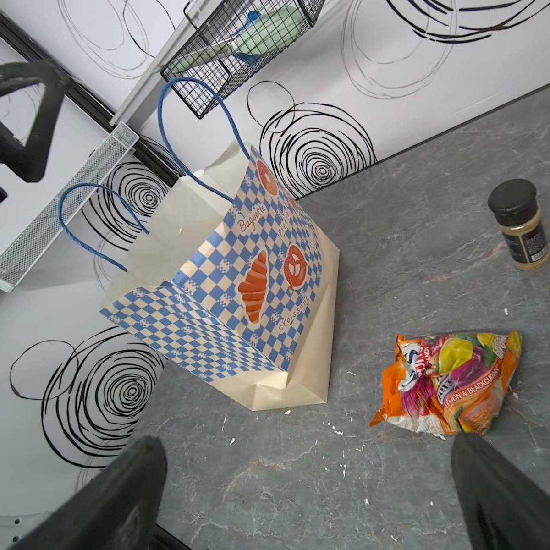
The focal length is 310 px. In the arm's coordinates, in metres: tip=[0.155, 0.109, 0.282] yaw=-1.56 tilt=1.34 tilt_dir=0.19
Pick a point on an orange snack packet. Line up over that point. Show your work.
Orange snack packet: pixel (453, 385)
Going straight down, the gripper lands: below the picture
Error right in the picture: about 0.009 m
Error up in the picture: about 0.106 m
Picture right, in the arm's axes = (cos(yaw), sin(yaw)) = (cos(-1.56), sin(-1.56)) = (0.011, -1.000)
Picture up, in the arm's axes = (-sin(yaw), cos(yaw)) = (1.000, 0.011)
Move = error right * picture right + error up * picture up = 0.009 * (0.011, -1.000) + 0.106 * (1.000, 0.011) = (0.106, -0.008) m
Target = tip + move = (0.155, 0.109) + (0.106, -0.008) = (0.261, 0.101) m
Distance to move = sqrt(0.106^2 + (-0.008)^2) = 0.106 m
Lined up before moving (within 0.02 m)? 0.106 >= 0.02, so no
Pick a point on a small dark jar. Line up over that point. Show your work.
Small dark jar: pixel (522, 223)
Going straight down, the gripper lands: below the picture
Error right in the picture: about 0.127 m
Error up in the picture: about 0.220 m
Picture right, in the arm's axes = (cos(yaw), sin(yaw)) = (cos(-1.56), sin(-1.56)) = (0.011, -1.000)
Picture up, in the arm's axes = (-sin(yaw), cos(yaw)) = (1.000, 0.011)
Move = error right * picture right + error up * picture up = 0.127 * (0.011, -1.000) + 0.220 * (1.000, 0.011) = (0.221, -0.125) m
Target = tip + move = (0.155, 0.109) + (0.221, -0.125) = (0.376, -0.016) m
Distance to move = sqrt(0.221^2 + (-0.125)^2) = 0.254 m
Lined up before moving (within 0.02 m)? 0.254 >= 0.02, so no
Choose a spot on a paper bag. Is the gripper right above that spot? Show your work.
Paper bag: pixel (220, 285)
Going straight down, the gripper lands: below the picture
Error right in the picture: about -0.140 m
Error up in the picture: about 0.182 m
Picture right, in the arm's axes = (cos(yaw), sin(yaw)) = (cos(-1.56), sin(-1.56)) = (0.011, -1.000)
Picture up, in the arm's axes = (-sin(yaw), cos(yaw)) = (1.000, 0.011)
Move = error right * picture right + error up * picture up = -0.140 * (0.011, -1.000) + 0.182 * (1.000, 0.011) = (0.180, 0.142) m
Target = tip + move = (0.155, 0.109) + (0.180, 0.142) = (0.335, 0.251) m
Distance to move = sqrt(0.180^2 + 0.142^2) = 0.229 m
Lined up (within 0.02 m)? 0.229 >= 0.02, so no
